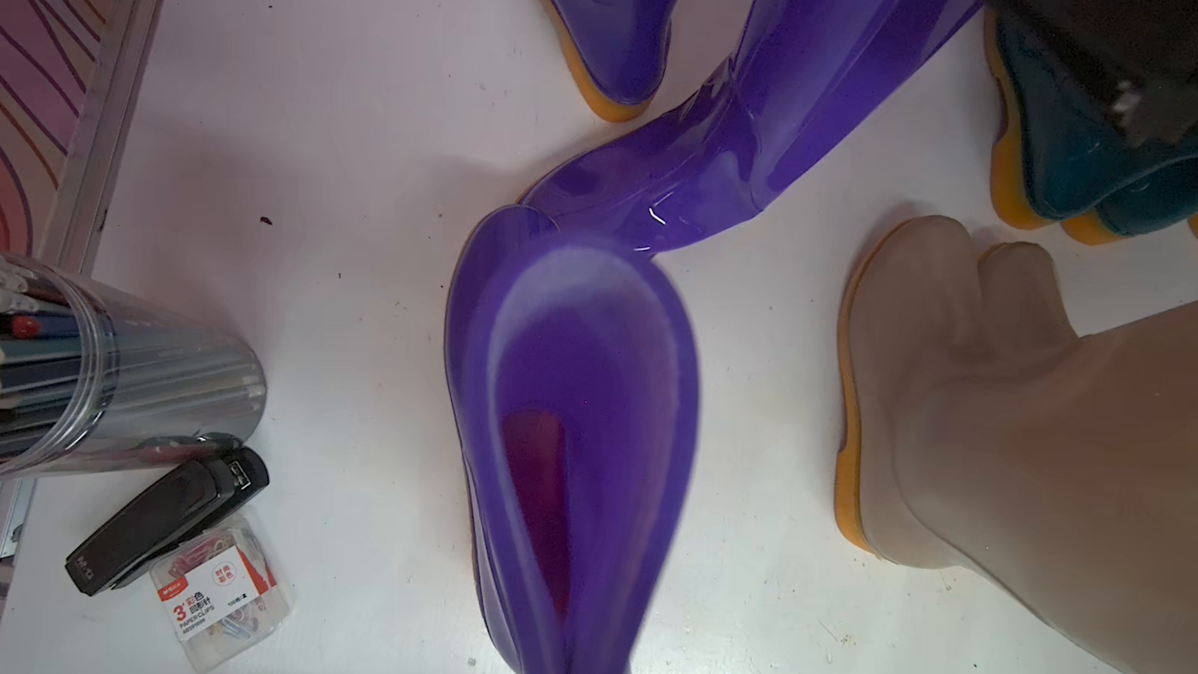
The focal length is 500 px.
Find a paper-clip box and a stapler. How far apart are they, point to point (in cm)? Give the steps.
Paper-clip box: pixel (224, 594), depth ≈ 30.1 cm
Stapler: pixel (168, 517), depth ≈ 28.4 cm
Difference in the image plane ≈ 5.1 cm
Depth difference = 30.1 − 28.4 = 1.7 cm
Total distance = √(difference in the image plane² + depth difference²) = √(5.1² + 1.7²) = 5.4 cm
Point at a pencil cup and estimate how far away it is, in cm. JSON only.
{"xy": [0, 361], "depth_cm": 15.9}
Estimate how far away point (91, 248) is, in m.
0.339
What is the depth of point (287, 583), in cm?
32.8
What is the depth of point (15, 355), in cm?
16.5
